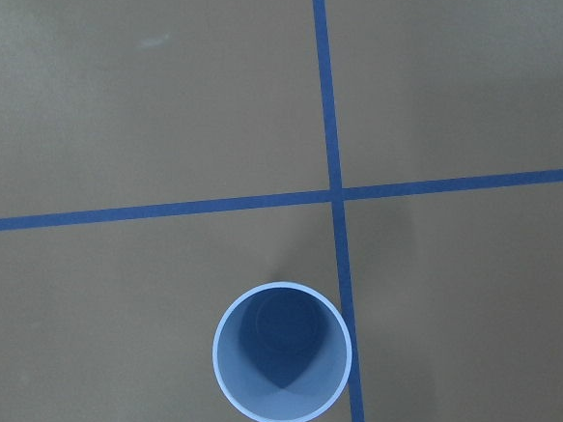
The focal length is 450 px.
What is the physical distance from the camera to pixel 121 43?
0.381 meters

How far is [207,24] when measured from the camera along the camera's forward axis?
380 mm

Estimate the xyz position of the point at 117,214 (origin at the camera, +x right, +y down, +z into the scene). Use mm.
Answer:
(-135, 3, 371)

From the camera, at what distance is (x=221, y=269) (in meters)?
0.366

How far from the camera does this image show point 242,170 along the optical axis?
370 mm

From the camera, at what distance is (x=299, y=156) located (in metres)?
0.370

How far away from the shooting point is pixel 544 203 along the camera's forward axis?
36.0cm

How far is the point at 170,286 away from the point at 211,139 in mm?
125

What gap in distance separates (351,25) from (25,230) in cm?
32.0

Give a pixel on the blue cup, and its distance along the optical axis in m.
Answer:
[283, 367], 0.333 m

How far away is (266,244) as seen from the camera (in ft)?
1.200

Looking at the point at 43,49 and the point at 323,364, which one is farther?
the point at 43,49

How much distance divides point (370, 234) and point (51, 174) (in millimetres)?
268

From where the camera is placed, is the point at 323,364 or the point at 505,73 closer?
the point at 323,364

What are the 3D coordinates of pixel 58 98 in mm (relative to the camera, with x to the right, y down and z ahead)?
(-187, -94, 380)

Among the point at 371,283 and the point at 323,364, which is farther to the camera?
the point at 371,283

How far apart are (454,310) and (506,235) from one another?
0.074m

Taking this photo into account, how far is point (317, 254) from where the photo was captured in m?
0.364
